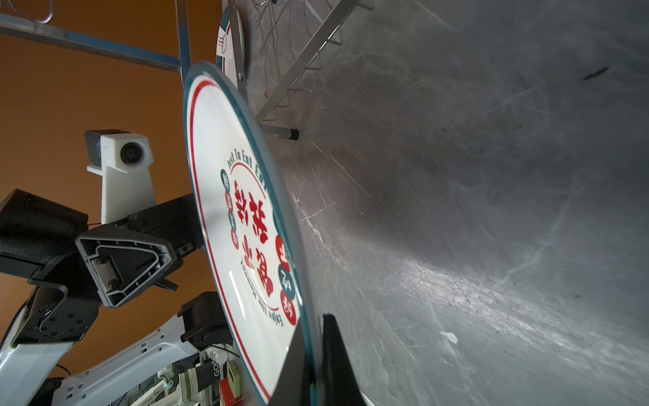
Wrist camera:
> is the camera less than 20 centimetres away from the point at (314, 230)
No
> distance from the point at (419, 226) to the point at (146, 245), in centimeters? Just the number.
23
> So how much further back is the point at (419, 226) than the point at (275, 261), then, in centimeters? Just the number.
8
